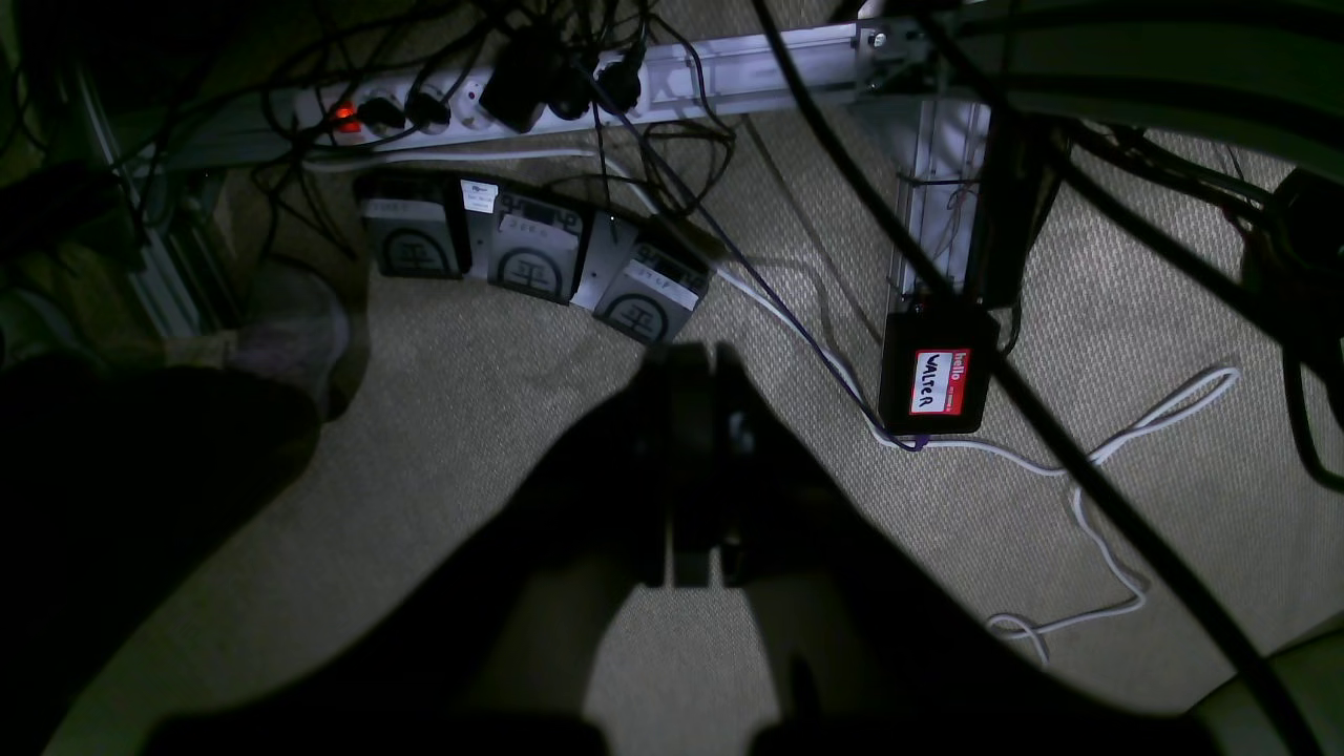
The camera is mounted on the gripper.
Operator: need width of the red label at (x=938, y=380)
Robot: Approx. 48 millimeters.
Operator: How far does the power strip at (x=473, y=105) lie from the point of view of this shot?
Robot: Approx. 431 millimeters.
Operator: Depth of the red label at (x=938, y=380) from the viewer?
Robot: Approx. 539 millimeters.
